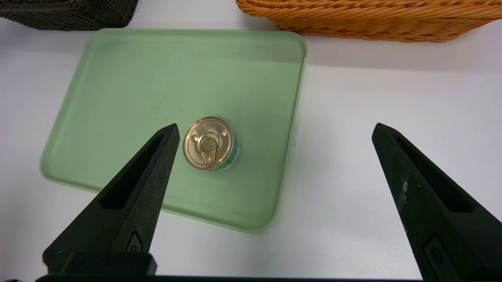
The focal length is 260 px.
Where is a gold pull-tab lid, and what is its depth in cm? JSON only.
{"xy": [208, 143], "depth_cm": 30.6}
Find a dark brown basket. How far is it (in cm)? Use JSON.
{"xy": [46, 13], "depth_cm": 39.2}
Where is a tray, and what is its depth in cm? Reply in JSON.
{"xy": [159, 77], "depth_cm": 39.4}
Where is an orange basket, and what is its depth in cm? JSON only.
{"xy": [408, 20], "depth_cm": 26.1}
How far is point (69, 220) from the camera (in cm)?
36.4
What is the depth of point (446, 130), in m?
0.28
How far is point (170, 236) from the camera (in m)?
0.32
